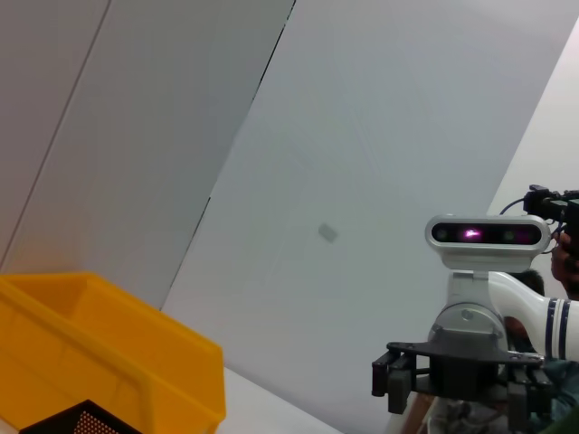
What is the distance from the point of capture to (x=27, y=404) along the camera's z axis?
1.606 feet

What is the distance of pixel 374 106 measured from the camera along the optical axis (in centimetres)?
85.0

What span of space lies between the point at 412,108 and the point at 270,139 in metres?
0.23

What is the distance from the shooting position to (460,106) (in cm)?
82.5

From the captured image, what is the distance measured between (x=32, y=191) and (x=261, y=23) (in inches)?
17.03

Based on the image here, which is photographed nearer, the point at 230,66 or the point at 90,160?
the point at 90,160

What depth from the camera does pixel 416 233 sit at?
83.5 centimetres

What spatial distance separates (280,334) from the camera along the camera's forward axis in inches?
34.44

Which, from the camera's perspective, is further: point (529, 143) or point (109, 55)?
point (529, 143)

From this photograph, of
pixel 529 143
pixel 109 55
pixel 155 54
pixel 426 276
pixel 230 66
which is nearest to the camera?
pixel 109 55

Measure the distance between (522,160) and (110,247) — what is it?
1.01m

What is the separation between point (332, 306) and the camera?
2.813 feet

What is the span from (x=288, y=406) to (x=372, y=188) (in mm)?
351

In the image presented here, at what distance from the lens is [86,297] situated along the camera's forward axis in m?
0.61

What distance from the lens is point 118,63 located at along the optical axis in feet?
1.75

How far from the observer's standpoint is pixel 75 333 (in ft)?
1.55

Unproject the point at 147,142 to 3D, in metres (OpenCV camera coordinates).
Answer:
(-0.158, -0.090, 0.639)

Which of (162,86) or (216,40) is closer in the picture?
(162,86)

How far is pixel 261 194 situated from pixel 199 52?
0.920 ft

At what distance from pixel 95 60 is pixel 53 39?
0.06 meters

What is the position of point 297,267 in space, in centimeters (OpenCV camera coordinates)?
(2.2, 7.5, 87.1)

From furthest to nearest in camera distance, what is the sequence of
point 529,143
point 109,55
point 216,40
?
point 529,143 → point 216,40 → point 109,55

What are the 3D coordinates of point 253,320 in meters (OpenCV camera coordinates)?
(-0.048, 0.162, 0.885)
